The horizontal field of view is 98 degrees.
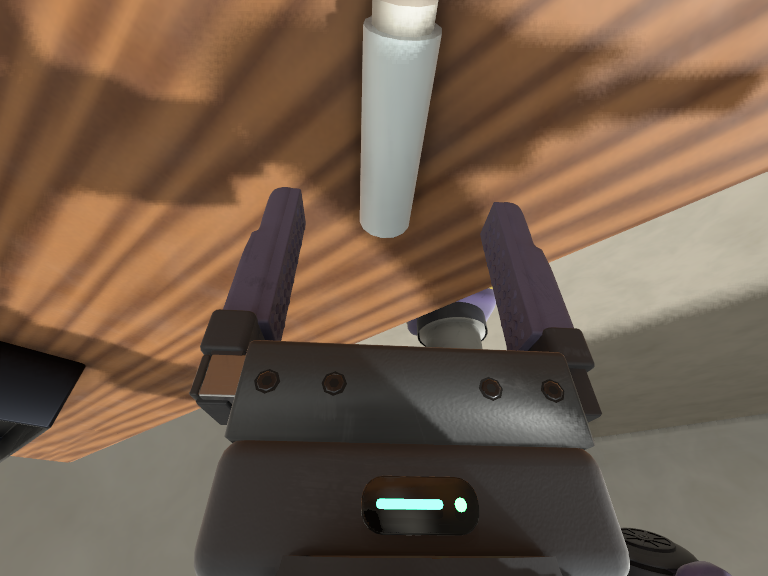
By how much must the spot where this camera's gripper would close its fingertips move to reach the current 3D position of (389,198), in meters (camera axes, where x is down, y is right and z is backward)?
(-0.014, -0.002, -0.034)

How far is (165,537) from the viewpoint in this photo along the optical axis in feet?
4.333

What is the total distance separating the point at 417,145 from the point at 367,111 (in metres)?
0.025

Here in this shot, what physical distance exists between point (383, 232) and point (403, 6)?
9.4 cm

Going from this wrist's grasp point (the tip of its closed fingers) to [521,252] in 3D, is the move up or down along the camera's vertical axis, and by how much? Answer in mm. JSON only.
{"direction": "down", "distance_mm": 17}

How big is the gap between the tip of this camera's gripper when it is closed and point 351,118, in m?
0.063

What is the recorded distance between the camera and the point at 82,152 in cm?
17.3

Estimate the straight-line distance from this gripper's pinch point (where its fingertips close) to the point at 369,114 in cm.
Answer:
4.2

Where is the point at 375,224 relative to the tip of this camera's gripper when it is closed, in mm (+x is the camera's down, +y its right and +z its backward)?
(-5, -9, -48)

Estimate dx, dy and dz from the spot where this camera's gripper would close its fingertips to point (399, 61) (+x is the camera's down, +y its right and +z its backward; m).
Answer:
(-0.049, 0.001, 0.013)

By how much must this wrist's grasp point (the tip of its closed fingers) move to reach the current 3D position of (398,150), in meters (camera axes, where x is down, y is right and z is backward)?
(-0.029, 0.001, -0.014)

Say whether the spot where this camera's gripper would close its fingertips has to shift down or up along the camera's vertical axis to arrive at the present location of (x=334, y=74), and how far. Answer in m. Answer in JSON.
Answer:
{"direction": "up", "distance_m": 0.062}

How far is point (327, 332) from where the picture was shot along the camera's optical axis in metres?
0.322

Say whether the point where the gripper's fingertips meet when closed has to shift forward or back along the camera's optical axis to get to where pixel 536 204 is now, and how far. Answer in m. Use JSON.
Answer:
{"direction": "forward", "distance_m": 0.071}

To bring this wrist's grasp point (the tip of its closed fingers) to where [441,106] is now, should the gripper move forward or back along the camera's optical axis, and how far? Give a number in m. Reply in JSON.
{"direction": "forward", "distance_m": 0.026}

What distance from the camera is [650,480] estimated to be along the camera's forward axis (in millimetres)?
3594

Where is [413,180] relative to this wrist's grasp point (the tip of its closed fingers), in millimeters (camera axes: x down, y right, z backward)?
(-23, 9, -33)

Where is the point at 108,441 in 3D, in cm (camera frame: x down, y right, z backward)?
(31.6, -56.8, -69.3)

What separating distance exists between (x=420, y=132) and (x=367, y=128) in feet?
0.073

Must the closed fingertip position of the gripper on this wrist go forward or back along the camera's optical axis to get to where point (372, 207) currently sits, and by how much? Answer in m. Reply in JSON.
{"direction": "forward", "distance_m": 0.040}
